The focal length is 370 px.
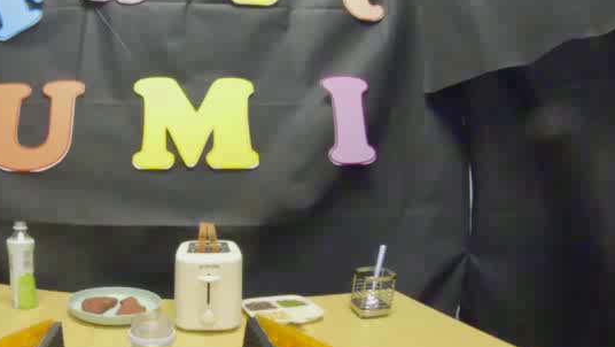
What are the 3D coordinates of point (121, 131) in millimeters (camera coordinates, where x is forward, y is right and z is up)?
(878, -483, 131)

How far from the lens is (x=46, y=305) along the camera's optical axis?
23.21 inches

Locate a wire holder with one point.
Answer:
(372, 291)

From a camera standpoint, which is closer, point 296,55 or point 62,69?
point 62,69

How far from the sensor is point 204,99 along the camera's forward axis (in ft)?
3.18

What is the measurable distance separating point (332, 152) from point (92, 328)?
2.597 ft

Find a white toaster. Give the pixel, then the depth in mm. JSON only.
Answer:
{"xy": [208, 284], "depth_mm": 600}

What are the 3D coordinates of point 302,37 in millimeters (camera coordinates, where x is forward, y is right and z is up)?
(1077, 14, 471)

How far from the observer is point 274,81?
1039 mm

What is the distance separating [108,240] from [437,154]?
1037 millimetres

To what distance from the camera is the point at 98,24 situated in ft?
2.88

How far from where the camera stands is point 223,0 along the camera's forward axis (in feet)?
3.31

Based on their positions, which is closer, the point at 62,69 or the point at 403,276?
the point at 62,69

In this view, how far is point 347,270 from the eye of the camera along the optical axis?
103.3cm

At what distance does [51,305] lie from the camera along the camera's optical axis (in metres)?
0.59

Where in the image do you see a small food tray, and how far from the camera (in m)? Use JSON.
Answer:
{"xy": [283, 309], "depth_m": 0.717}

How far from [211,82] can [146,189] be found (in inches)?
15.23

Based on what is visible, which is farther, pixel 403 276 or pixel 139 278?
pixel 403 276

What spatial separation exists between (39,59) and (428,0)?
1351 millimetres

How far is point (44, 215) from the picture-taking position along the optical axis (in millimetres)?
754
